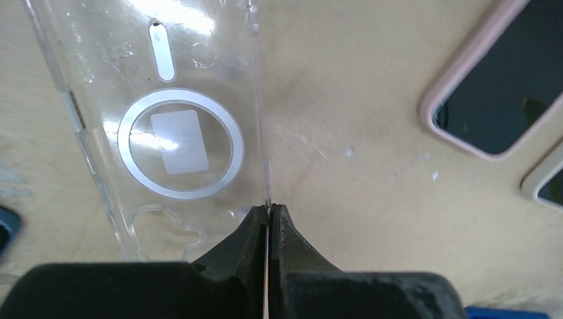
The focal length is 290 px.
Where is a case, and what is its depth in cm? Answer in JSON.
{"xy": [153, 60], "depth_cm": 13.0}
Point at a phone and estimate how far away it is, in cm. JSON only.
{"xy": [493, 96], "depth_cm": 15.6}
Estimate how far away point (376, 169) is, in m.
0.186
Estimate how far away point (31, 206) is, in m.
0.161
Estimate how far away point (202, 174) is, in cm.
16.7
